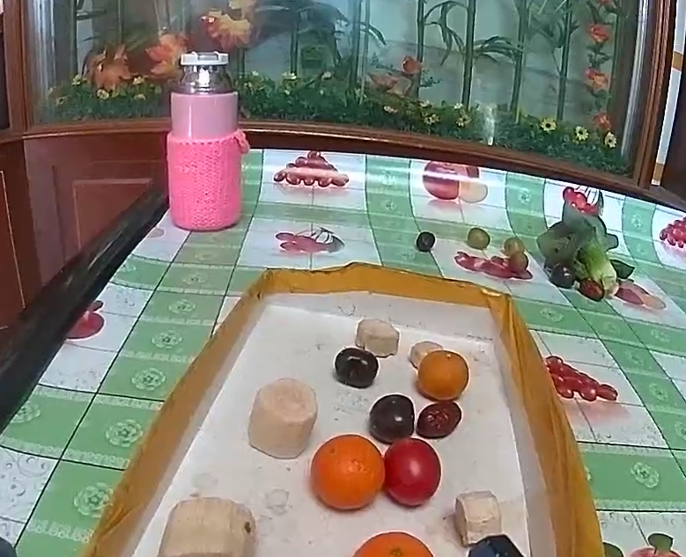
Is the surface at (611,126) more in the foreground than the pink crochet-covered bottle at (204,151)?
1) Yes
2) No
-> 2) No
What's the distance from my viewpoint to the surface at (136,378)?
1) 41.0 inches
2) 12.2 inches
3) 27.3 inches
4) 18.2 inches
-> 2) 12.2 inches
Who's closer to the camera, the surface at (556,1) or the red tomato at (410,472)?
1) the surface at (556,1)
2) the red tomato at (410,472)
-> 2) the red tomato at (410,472)
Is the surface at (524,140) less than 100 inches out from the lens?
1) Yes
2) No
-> 1) Yes
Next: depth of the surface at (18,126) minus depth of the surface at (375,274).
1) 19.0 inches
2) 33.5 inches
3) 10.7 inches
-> 2) 33.5 inches
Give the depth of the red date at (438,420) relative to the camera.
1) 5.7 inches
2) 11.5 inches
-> 2) 11.5 inches
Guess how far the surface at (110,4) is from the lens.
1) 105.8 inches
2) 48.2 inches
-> 2) 48.2 inches
